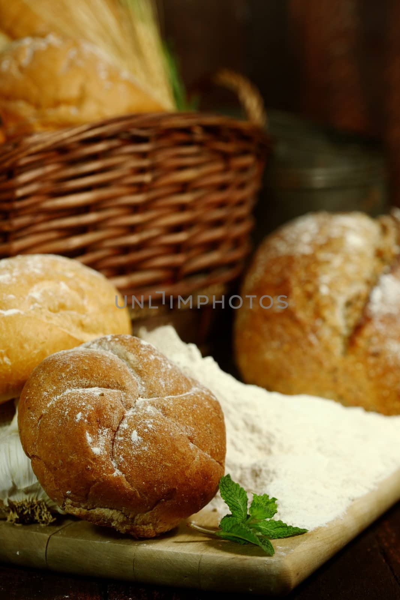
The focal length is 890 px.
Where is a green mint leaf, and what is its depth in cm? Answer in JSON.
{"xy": [277, 529], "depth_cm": 40.7}
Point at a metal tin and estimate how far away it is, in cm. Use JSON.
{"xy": [318, 173], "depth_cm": 72.3}
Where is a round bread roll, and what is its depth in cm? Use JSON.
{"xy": [122, 436], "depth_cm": 40.1}
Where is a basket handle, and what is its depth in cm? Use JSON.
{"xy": [243, 95], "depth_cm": 69.8}
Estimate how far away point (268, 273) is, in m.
0.625
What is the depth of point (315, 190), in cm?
73.0
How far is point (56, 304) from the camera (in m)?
0.471
